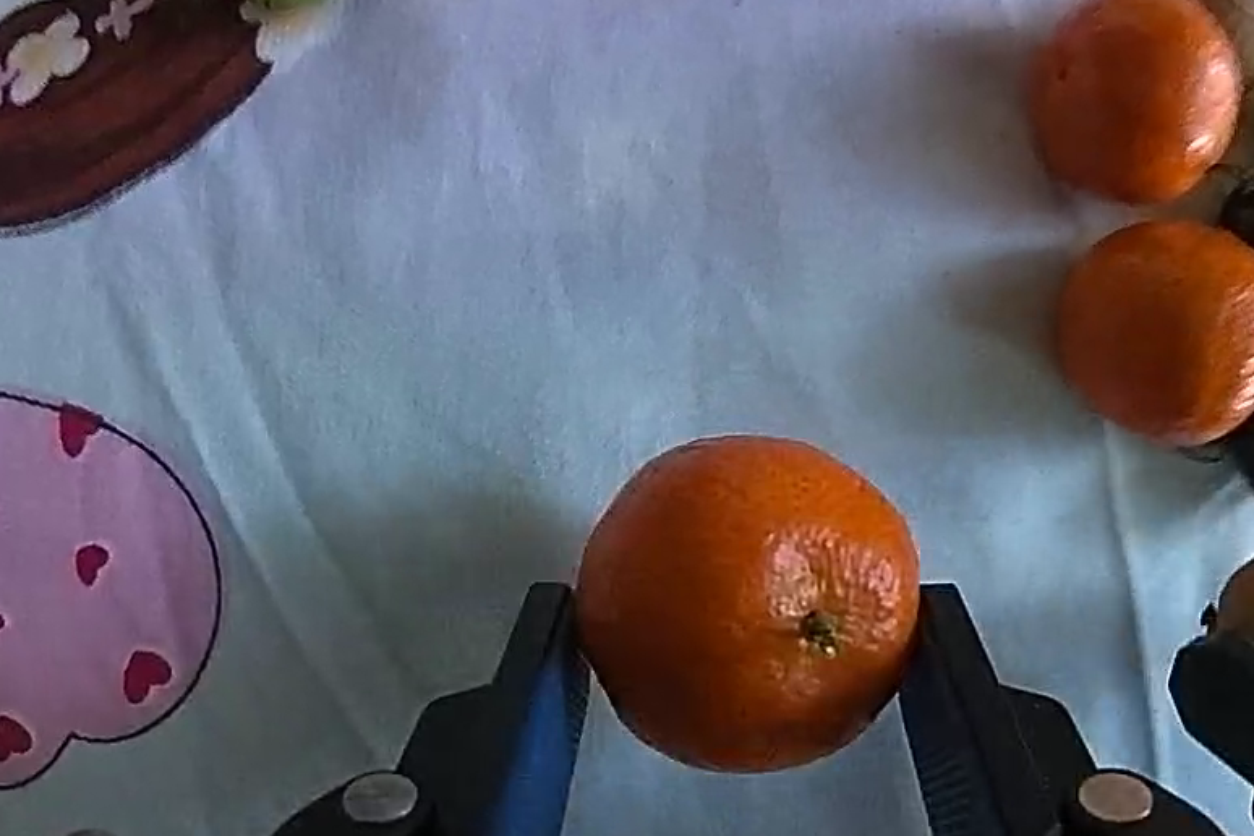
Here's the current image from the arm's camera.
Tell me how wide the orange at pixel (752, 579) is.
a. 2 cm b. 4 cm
b

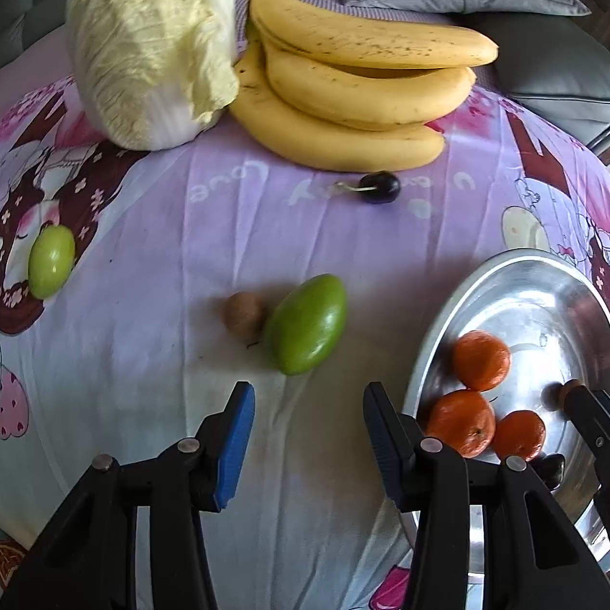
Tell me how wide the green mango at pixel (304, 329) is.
3 cm

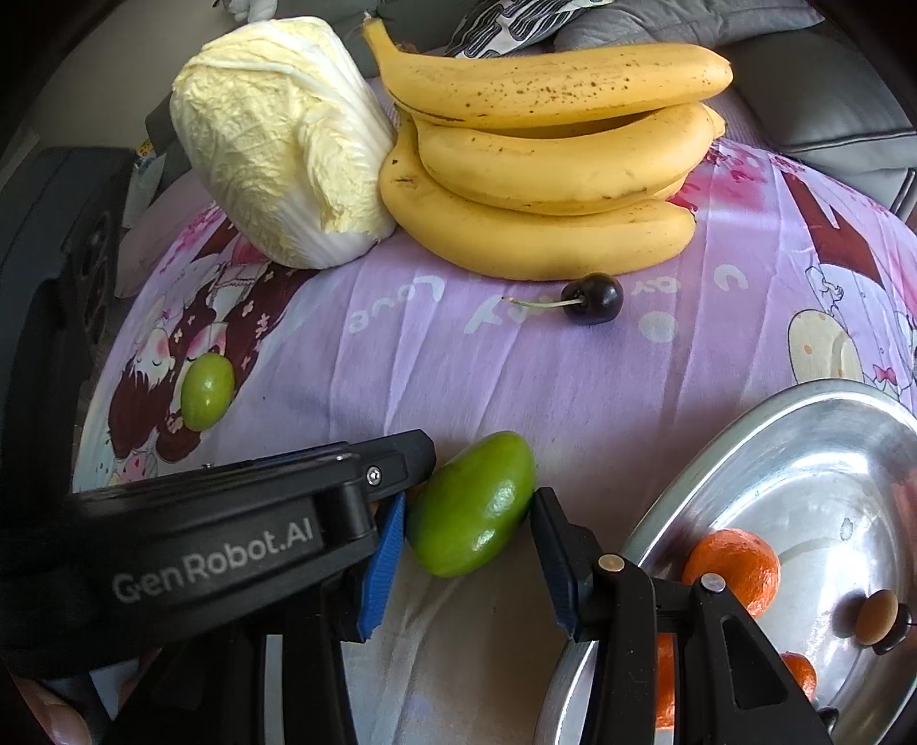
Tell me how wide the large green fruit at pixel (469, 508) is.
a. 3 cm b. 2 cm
a

